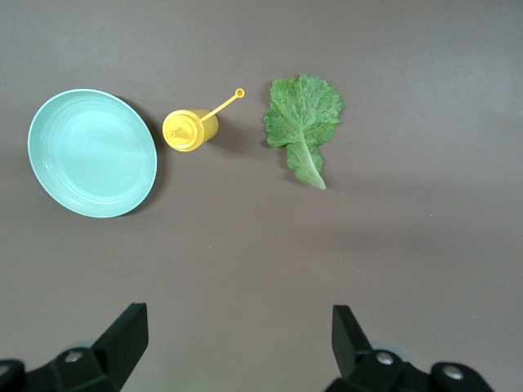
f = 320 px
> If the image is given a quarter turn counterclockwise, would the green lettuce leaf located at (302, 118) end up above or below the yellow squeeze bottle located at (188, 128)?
above
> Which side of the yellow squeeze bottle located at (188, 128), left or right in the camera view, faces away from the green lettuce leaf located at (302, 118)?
left
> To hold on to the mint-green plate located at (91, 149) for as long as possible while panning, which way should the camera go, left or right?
left
